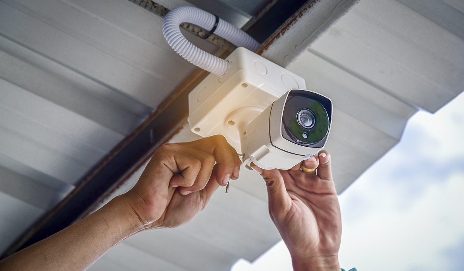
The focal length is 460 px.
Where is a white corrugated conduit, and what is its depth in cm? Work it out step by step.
Position in the image: (207, 25)
Opposite edges: (162, 22), (253, 50)
Size in the image = sqrt((253 - 162)^2 + (50 - 22)^2) = 95 px
True size ≈ 12.3 cm
Depth = focal length * true size / size in the image = 460 * 12.3 / 95 = 59.6 cm
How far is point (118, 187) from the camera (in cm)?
73.6
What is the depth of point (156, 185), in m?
0.555
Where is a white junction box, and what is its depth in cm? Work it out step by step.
Position in the image: (238, 95)
Opposite edges: (190, 127), (281, 67)
Size in the image = sqrt((281 - 190)^2 + (127 - 67)^2) = 109 px
True size ≈ 14.2 cm
Depth = focal length * true size / size in the image = 460 * 14.2 / 109 = 59.9 cm
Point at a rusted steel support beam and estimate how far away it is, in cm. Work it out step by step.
Position in the image: (118, 162)
Opposite edges: (3, 255), (233, 49)
Size in the image = sqrt((233 - 3)^2 + (255 - 49)^2) = 309 px
True size ≈ 51.6 cm
Depth = focal length * true size / size in the image = 460 * 51.6 / 309 = 76.8 cm
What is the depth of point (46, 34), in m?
0.674
